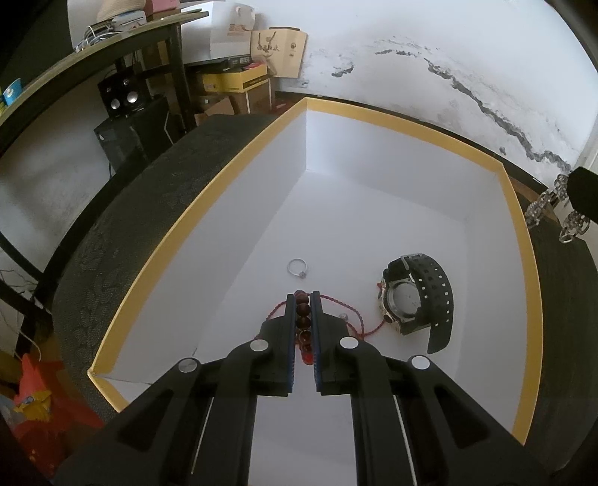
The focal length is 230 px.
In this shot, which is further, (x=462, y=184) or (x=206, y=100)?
(x=206, y=100)

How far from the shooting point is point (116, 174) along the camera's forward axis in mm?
855

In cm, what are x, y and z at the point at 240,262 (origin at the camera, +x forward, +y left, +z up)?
(21.0, 5.6, -1.9)

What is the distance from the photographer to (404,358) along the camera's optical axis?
0.168 metres

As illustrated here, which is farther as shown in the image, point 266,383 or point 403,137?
point 403,137

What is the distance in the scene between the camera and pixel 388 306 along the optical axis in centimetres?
17.9

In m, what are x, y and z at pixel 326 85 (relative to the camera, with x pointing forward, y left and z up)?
(1.249, -0.173, 1.033)

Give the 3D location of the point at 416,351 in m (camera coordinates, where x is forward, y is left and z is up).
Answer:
(0.170, -0.105, -0.098)

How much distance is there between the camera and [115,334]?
0.270ft

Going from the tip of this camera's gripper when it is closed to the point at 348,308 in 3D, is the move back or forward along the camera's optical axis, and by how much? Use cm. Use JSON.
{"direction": "forward", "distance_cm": 6.6}

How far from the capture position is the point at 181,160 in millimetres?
332

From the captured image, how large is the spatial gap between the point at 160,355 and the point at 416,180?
1.002ft

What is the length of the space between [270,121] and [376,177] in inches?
10.40

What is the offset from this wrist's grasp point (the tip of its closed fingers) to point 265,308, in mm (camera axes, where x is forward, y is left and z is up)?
(65, 30, -24)

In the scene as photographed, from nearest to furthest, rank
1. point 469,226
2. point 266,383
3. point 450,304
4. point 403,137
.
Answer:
point 266,383, point 450,304, point 403,137, point 469,226

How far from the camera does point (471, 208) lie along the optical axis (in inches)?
8.93

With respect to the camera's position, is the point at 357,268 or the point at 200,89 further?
the point at 200,89

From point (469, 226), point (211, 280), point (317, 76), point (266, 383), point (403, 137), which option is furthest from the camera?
point (317, 76)

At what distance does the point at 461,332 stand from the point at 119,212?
46.6cm

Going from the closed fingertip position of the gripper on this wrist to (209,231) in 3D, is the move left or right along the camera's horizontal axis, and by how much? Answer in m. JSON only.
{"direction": "left", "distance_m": 0.061}

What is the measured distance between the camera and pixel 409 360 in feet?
0.218

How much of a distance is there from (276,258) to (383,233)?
0.393 feet

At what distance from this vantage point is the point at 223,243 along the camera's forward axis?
17.1 centimetres

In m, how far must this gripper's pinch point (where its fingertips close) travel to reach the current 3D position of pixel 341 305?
0.080

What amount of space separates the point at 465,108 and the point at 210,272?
162.6cm

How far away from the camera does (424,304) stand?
0.475ft

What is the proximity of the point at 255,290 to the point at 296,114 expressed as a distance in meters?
0.181
